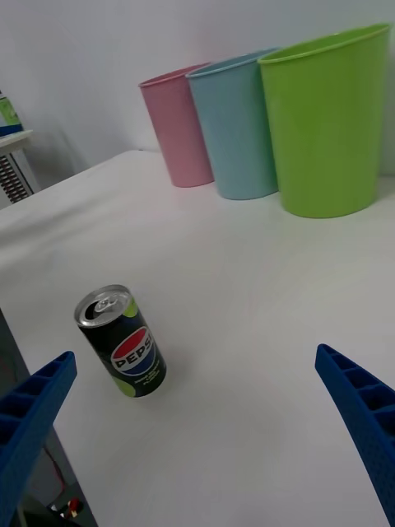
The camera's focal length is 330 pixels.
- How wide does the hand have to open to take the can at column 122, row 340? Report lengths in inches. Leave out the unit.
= 2
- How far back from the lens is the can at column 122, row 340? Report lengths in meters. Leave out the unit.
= 0.27
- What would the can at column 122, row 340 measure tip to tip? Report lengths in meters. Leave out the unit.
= 0.11
